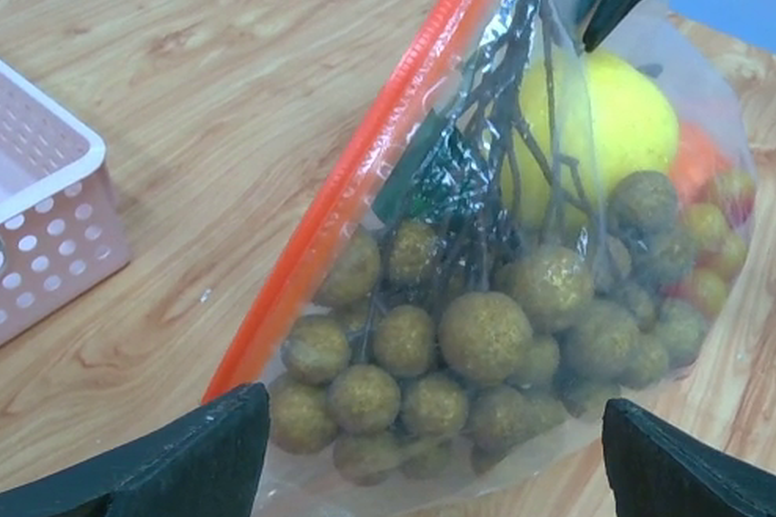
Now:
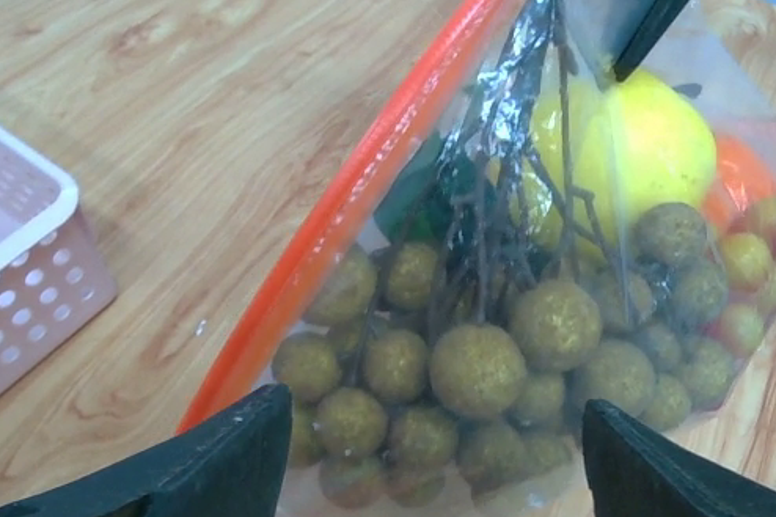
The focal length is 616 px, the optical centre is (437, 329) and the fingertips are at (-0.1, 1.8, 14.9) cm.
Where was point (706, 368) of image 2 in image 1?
[679, 325]
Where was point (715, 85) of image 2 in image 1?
[675, 67]
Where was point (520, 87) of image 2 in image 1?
[511, 59]
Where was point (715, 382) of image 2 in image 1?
[688, 338]
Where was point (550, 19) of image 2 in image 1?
out of view
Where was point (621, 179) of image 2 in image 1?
[597, 153]
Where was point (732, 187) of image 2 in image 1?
[698, 162]
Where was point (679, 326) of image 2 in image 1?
[653, 285]
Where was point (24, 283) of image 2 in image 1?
[46, 230]
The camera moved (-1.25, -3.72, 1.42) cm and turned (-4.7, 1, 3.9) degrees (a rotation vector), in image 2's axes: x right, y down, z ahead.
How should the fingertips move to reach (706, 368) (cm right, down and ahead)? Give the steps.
In image 1: (679, 325)
Lens distortion: small
With the camera's turn undone = (679, 325) rotated by (4.7, -1, -3.9) degrees = (665, 258)
Disparity in y = 258 − 368 = -110 px
Pixels from centre = 258 − 329 = -71 px
Depth = (focal length × move down − pixels from centre × move ahead) / disparity = (616 × (-3.72) − (-71) × 1.42) / (-110) = (-2291.52 − (-100.82)) / (-110) = -2190.7 / (-110) = 19.9 cm
Right of the camera = (x − centre x) × depth / focal length = (706 − 437) × 19.9 / 616 = 8.7 cm
Down from the camera = (y − centre y) × depth / focal length = (368 − 329) × 19.9 / 616 = 1.3 cm
From the fingertips = (right, down, depth) − fingertips = (8.7, 1.3, 19.9) − (-0.1, 1.8, 14.9) = (8.8, -0.5, 5.0) cm
Between the fingers? no
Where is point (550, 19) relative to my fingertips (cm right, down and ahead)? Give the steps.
In image 1: out of view, so can't triangulate
Depth by eye ≈ 15.1 cm
Right of the camera = (x − centre x) × depth / focal length = (550 − 437) × 15.1 / 616 = 2.8 cm
Down from the camera = (y − centre y) × depth / focal length = (19 − 329) × 15.1 / 616 = -7.6 cm
From the fingertips = (right, down, depth) − fingertips = (2.8, -7.6, 15.1) − (-0.1, 1.8, 14.9) = (2.9, -9.4, 0.2) cm
Between the fingers? no
